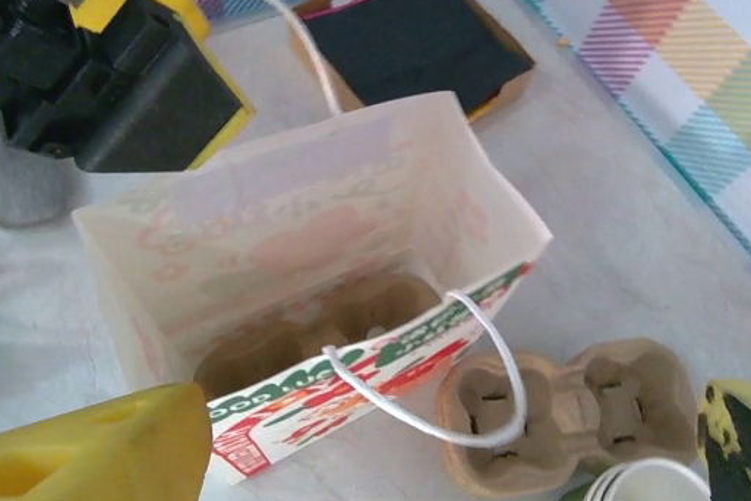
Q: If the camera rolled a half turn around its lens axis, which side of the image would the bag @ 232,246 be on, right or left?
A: right
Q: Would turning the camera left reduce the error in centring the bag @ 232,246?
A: yes
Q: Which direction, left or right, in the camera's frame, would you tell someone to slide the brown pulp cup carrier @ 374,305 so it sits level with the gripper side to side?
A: right
